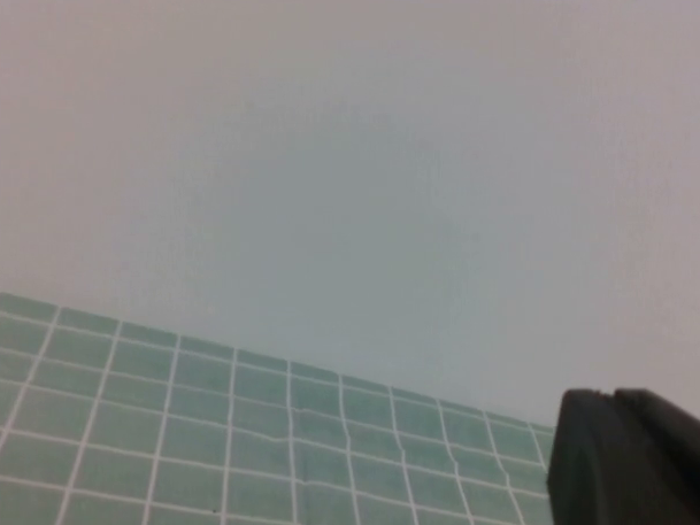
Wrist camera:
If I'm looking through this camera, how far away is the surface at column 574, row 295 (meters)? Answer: roughly 0.602 m
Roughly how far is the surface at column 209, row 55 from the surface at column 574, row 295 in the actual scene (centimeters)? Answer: roughly 35.6 cm
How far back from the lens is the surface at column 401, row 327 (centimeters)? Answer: roughly 60.9 cm
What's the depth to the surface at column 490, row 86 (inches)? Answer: roughly 20.2 in
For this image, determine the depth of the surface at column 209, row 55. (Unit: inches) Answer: roughly 19.3 in
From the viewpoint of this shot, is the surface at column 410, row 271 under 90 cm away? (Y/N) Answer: Y
